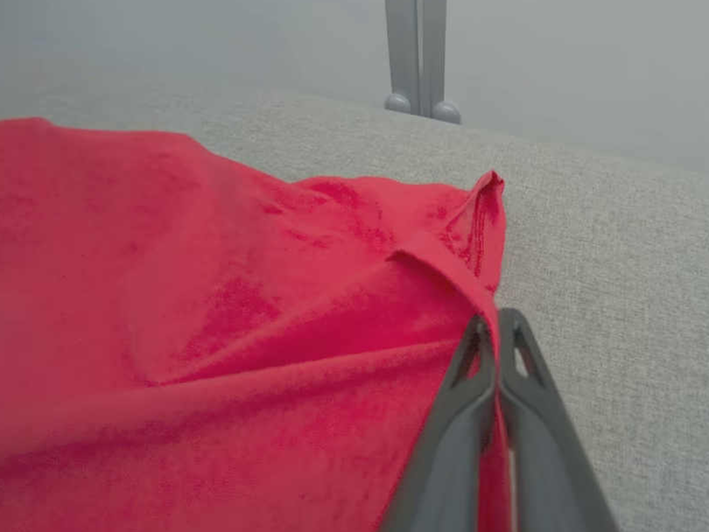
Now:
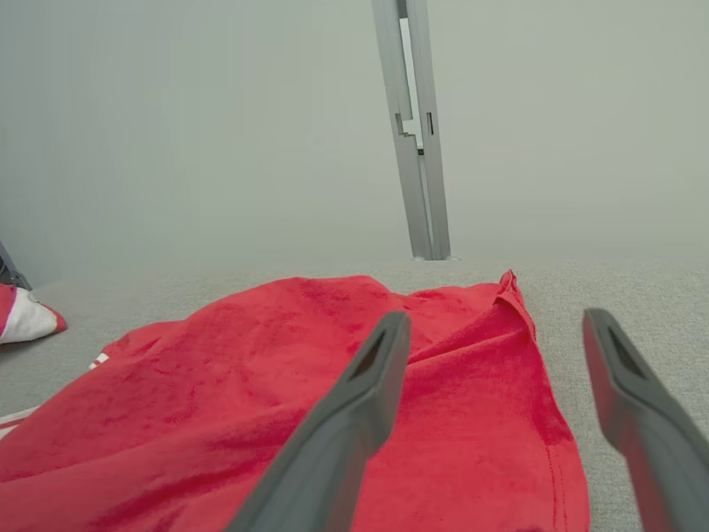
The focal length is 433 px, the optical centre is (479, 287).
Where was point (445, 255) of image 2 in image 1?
[437, 99]
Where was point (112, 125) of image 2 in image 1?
out of view
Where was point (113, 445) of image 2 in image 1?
out of view
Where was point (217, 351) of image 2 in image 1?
out of view
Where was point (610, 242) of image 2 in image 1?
[665, 130]
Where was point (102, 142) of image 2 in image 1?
out of view
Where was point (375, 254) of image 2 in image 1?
[341, 80]
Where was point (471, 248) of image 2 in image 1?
[472, 98]
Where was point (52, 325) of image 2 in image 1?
out of view
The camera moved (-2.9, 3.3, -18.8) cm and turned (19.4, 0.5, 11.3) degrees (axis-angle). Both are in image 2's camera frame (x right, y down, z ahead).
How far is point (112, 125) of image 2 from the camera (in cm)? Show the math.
Same point in image 1: out of view, so can't triangulate
Depth by eye: about 78.2 cm
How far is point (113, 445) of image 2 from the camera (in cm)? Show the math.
Same point in image 1: out of view, so can't triangulate
Depth by eye: about 26.2 cm
